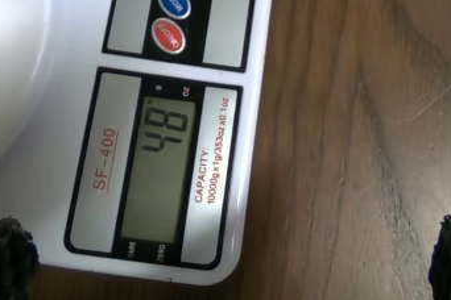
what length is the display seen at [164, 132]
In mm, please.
~51 mm
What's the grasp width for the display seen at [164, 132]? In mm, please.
~19 mm
